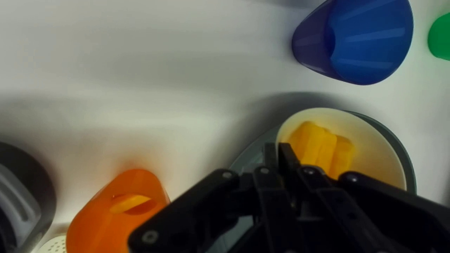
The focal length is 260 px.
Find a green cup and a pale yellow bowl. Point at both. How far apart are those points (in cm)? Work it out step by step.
Green cup: at (439, 31), depth ≈ 28.6 cm
Pale yellow bowl: at (375, 162), depth ≈ 19.4 cm
Gap in the image plane ≈ 18.3 cm
Depth gap = 28.6 − 19.4 = 9.2 cm
Distance = √(gap in the image plane² + depth gap²) = √(18.3² + 9.2²) = 20.5 cm
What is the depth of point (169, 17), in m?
0.24
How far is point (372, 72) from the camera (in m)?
0.22
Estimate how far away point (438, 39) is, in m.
0.29
